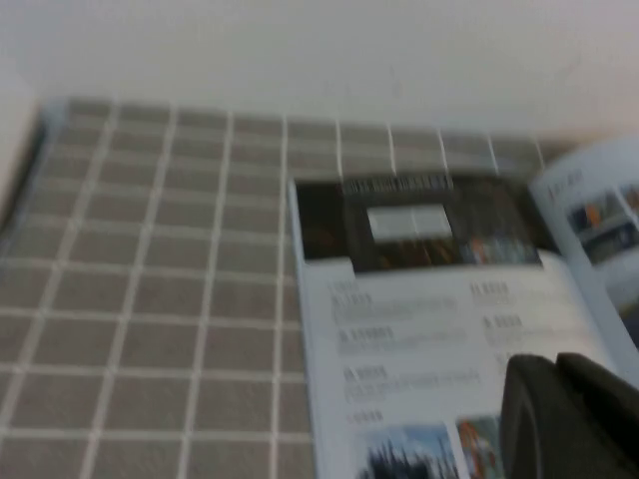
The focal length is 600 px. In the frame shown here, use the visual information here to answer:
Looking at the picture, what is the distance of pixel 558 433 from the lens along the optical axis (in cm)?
8.2

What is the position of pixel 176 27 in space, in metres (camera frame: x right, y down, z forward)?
(-0.114, -0.179, 0.494)

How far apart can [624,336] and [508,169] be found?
20.6 cm

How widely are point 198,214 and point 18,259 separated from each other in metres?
0.134

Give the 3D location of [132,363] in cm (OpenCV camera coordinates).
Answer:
(-11.8, 7.5, 38.7)

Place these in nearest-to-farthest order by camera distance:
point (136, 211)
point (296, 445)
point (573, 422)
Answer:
point (573, 422) < point (296, 445) < point (136, 211)

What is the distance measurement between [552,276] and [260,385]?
0.810 ft

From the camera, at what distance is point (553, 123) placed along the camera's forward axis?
0.597 metres

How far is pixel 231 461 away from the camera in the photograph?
0.354 meters

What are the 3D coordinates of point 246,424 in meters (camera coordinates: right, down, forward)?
(-0.043, 0.109, 0.371)

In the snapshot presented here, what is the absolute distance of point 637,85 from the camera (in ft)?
1.823

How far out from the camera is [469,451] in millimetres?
362

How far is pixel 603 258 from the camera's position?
0.483 metres

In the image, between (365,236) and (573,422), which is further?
(365,236)

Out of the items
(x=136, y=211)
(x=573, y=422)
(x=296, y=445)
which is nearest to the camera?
(x=573, y=422)

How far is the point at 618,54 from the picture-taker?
1.721ft

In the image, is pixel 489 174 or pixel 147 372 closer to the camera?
pixel 147 372

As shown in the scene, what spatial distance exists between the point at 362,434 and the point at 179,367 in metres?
0.124

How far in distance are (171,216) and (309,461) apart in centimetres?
22.4

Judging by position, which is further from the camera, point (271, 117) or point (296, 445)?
point (271, 117)

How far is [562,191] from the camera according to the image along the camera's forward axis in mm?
529

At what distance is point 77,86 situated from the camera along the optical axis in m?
0.541

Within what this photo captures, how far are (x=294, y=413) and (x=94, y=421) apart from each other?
0.390ft
